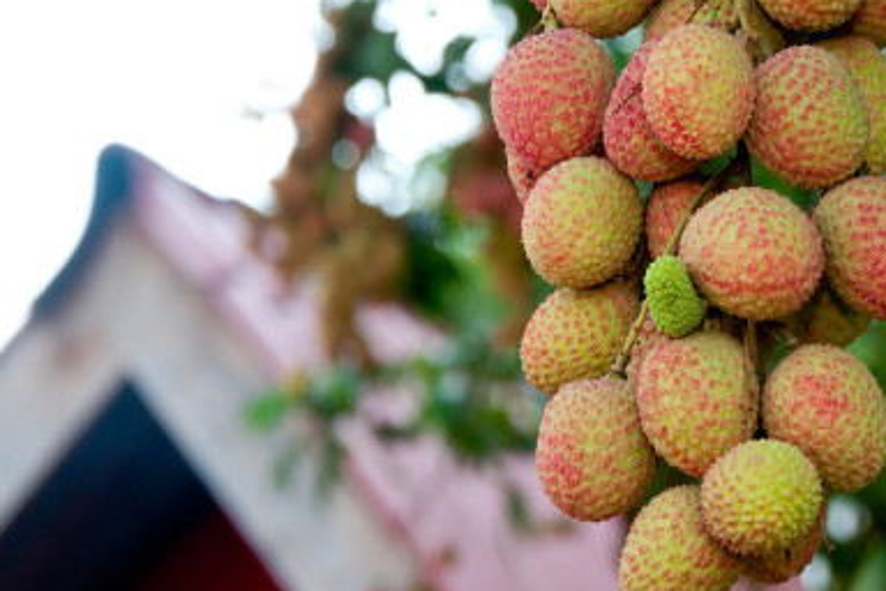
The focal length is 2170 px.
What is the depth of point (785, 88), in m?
0.513
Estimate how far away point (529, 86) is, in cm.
53.4
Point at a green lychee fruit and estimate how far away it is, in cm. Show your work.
Position in the image: (829, 414)
Endpoints: (790, 354), (873, 481)
Size in the image = √((873 − 790)² + (481 − 354)²) = 152 px
Real size ≈ 3.5 cm
Depth = focal length × real size ÷ size in the image = 2170 × 3.5 ÷ 152 = 50.0 cm
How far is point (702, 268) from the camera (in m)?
0.499
